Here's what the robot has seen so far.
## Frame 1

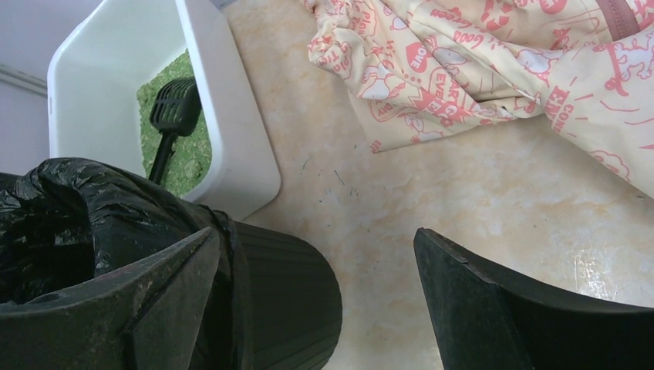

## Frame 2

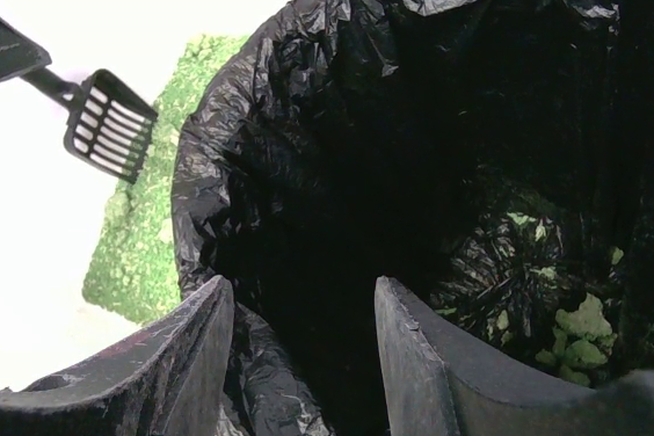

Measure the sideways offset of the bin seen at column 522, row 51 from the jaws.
About 10.6 cm to the right, I think.
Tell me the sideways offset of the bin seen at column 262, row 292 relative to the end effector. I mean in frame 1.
4.5 cm to the left to line up with the bin seen at column 262, row 292.
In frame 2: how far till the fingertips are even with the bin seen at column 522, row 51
Close to 14.4 cm.
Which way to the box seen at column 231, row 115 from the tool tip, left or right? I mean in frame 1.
Looks like left.
